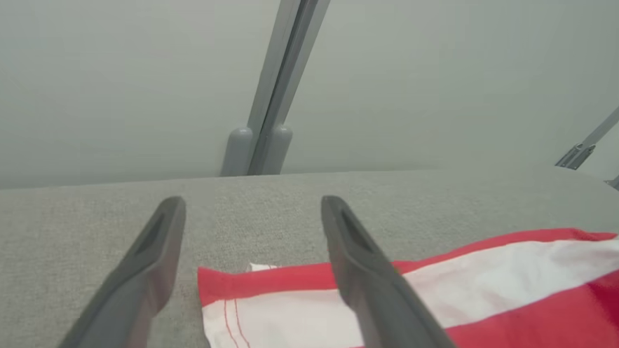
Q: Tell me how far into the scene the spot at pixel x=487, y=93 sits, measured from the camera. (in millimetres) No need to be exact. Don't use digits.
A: seven hundred eleven millimetres
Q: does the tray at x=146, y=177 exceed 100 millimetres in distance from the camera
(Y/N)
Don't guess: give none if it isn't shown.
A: none
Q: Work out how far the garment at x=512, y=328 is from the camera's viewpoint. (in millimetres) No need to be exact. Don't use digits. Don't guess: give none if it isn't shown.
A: two hundred eighteen millimetres
